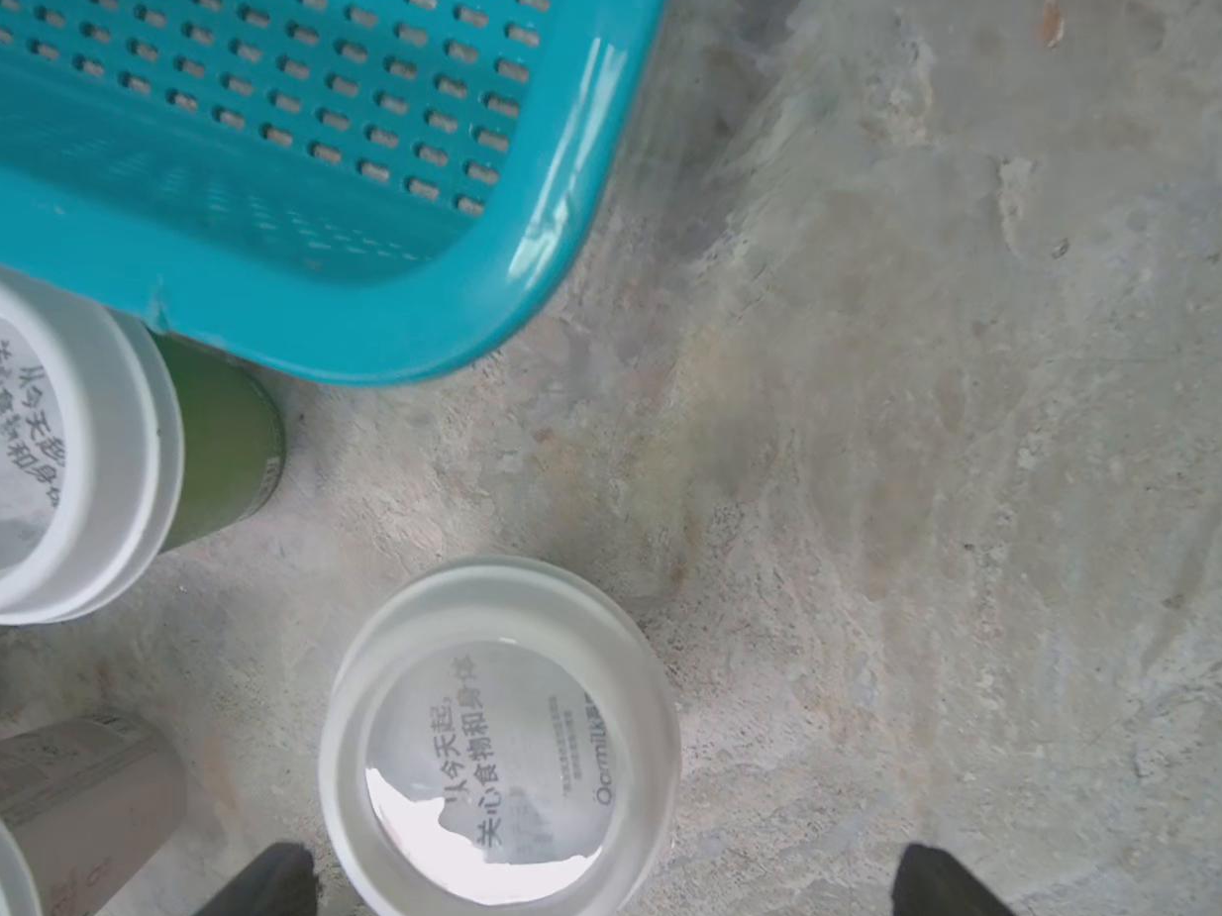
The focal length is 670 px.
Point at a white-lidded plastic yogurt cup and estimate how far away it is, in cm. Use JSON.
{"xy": [503, 759], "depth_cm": 14.7}
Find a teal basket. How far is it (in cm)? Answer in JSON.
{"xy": [258, 98], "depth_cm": 19.6}
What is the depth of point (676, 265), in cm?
18.9
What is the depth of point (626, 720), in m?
0.145
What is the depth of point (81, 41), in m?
0.199
